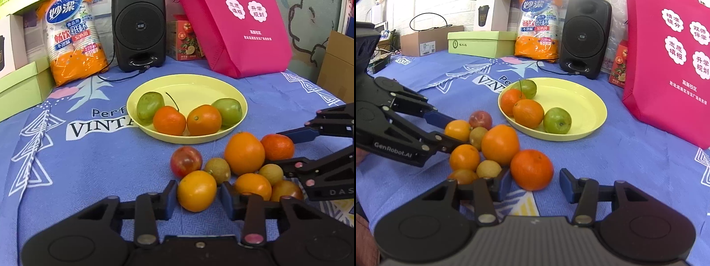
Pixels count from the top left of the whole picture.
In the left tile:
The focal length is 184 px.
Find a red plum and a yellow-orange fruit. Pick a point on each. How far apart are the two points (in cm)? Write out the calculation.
Red plum: pixel (185, 160), depth ~ 16.6 cm
Yellow-orange fruit: pixel (197, 190), depth ~ 13.7 cm
Difference in the image plane ~ 2.3 cm
Depth difference = 16.6 - 13.7 = 2.9 cm
Total distance = sqrt(difference in the image plane**2 + depth difference**2) = sqrt(2.3**2 + 2.9**2) = 3.7 cm
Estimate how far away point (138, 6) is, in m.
0.31
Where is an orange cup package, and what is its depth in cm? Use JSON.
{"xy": [73, 32], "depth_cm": 29.8}
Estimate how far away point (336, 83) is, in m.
0.83
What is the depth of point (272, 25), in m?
0.44
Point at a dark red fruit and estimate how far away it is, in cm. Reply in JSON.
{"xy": [287, 190], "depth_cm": 13.9}
